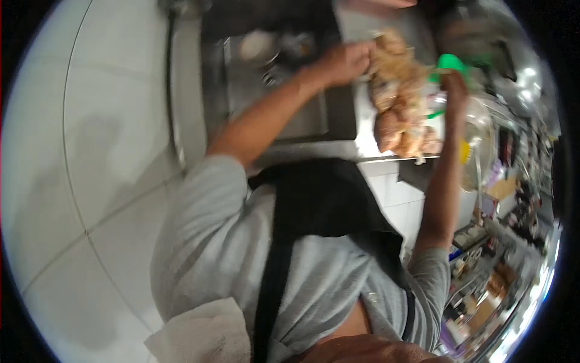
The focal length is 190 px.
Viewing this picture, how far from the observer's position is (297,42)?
0.521m

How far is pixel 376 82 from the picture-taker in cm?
40.1

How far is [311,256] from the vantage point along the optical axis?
0.168 metres

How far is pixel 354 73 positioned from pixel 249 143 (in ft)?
0.774

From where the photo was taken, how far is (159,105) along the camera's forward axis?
16.30 inches

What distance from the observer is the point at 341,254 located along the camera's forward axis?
178 millimetres

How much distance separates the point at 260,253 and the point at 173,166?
429 mm

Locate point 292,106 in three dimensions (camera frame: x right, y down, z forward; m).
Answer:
(0.019, -0.134, 0.308)

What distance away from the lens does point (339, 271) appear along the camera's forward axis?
161mm

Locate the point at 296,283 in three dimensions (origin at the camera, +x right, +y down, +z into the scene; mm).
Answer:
(13, 88, 145)

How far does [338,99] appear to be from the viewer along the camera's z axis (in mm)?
706

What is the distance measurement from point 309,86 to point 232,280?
0.307 m

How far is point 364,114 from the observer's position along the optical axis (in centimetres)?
44.4

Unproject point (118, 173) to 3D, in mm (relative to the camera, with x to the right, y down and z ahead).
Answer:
(-377, -21, 305)

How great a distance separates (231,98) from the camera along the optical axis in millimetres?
700
